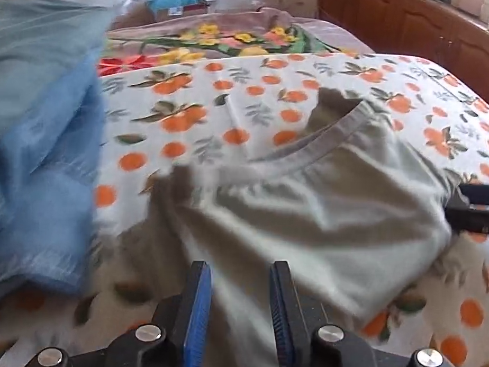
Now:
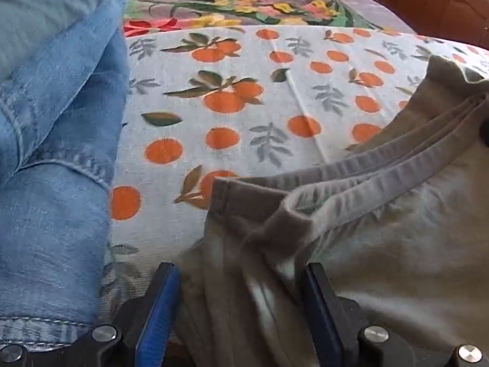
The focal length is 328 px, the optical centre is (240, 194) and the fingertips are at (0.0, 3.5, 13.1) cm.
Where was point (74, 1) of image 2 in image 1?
[65, 57]
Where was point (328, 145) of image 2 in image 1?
[254, 148]
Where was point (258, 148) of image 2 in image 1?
[200, 154]
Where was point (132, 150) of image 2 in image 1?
[109, 162]
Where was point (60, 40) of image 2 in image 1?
[58, 83]
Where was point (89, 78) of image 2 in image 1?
[77, 110]
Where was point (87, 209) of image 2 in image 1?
[78, 199]
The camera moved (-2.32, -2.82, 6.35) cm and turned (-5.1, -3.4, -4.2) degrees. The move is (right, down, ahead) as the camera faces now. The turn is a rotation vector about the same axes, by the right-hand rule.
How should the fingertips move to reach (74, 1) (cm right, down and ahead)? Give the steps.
Same point in image 1: (65, 57)
Lens distortion: too large to triangulate
Depth by eye ~ 11.1 cm
Right of the camera ~ -7.2 cm
Down from the camera ~ -8.4 cm
From the fingertips = (right, down, depth) - fingertips = (-7.2, -8.4, 11.1) - (0.0, 3.5, 13.1) = (-7.2, -11.9, -2.0) cm
Would the fingertips close on that exact spot? no
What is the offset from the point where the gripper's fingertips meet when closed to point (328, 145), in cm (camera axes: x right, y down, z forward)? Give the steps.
Same point in image 1: (254, 148)
Lens distortion: small
Without the rotation = (254, 148) rotated by (5.1, 3.4, 4.2) degrees = (278, 119)
Parallax in x = 278 - 328 = -50 px
Pixels from centre = 278 - 240 = 38 px
Depth = (focal length * move right - pixels from centre * move ahead) / parallax = (328 * (-2.32) - 38 * 6.35) / (-50) = (-760.96 - 241.3) / (-50) = -1002.26 / (-50) = 20.0 cm
Right of the camera ~ 5.6 cm
Down from the camera ~ -3.1 cm
From the fingertips = (right, down, depth) - fingertips = (5.6, -3.1, 20.0) - (0.0, 3.5, 13.1) = (5.6, -6.6, 6.9) cm
Would the fingertips close on that exact spot? no
